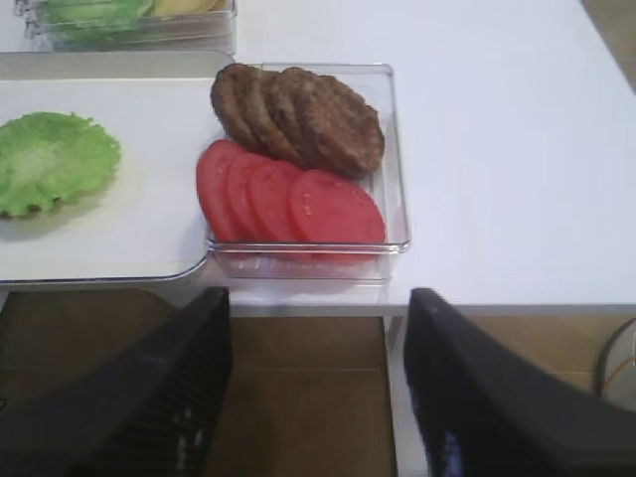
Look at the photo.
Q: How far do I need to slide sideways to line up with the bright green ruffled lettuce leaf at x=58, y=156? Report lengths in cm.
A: Something like 20.8 cm to the left.
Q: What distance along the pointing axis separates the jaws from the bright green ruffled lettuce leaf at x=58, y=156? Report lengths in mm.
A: The bright green ruffled lettuce leaf at x=58, y=156 is 281 mm ahead.
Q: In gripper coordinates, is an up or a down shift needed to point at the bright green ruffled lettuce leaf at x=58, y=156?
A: To aim directly at the bright green ruffled lettuce leaf at x=58, y=156, the end effector must shift, in its own frame, down.
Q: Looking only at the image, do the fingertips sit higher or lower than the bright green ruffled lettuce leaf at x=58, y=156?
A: The fingertips are lower in the image.
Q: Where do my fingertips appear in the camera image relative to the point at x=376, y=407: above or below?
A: The fingertips appear above the point at x=376, y=407 in the camera image.
